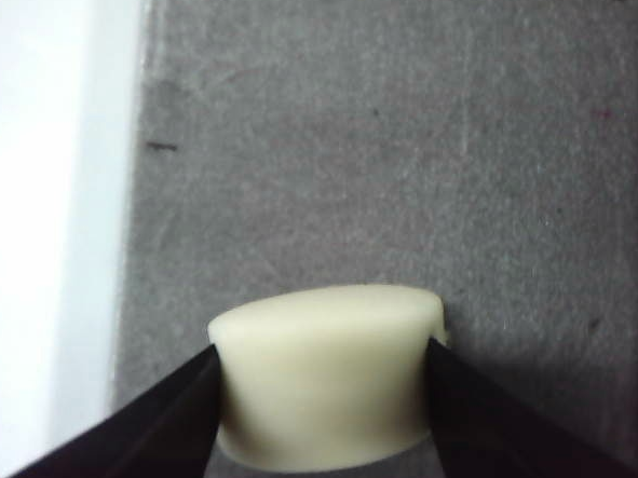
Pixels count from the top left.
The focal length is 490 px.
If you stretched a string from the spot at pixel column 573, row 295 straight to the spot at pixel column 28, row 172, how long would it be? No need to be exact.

About 7 in apart.

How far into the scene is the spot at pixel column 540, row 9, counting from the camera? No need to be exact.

Approximately 6 in.

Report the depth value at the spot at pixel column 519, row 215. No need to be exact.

Around 6 in.

